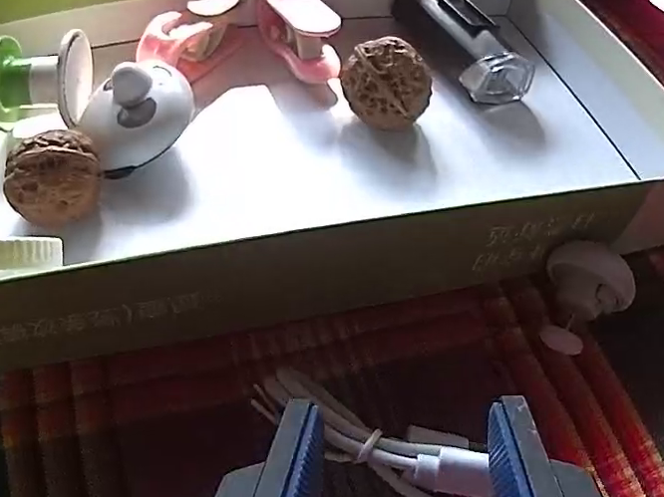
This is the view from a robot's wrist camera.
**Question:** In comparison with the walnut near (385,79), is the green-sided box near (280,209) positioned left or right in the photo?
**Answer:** left

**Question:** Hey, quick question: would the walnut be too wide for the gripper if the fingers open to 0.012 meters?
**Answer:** yes

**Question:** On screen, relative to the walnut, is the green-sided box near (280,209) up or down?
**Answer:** down

